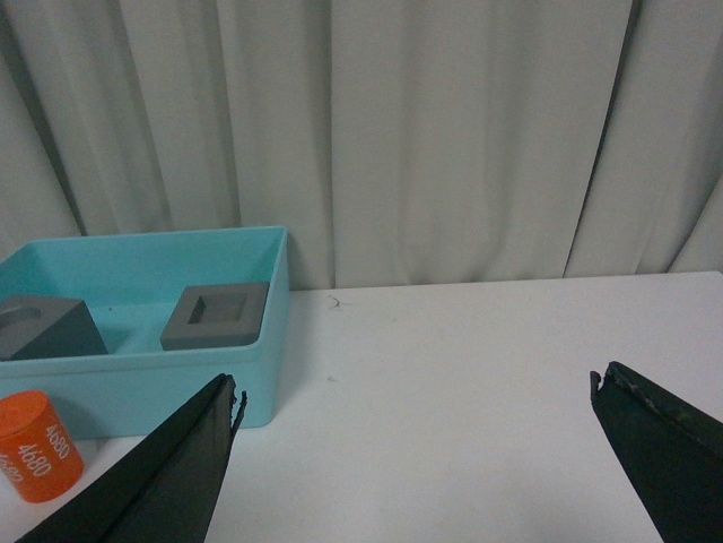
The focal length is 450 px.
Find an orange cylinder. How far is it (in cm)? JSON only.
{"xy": [41, 463], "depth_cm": 34.0}
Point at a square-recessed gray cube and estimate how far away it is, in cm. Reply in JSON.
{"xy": [215, 316], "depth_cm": 44.7}
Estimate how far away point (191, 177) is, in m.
0.52
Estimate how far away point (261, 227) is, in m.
0.55
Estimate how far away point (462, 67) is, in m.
0.47
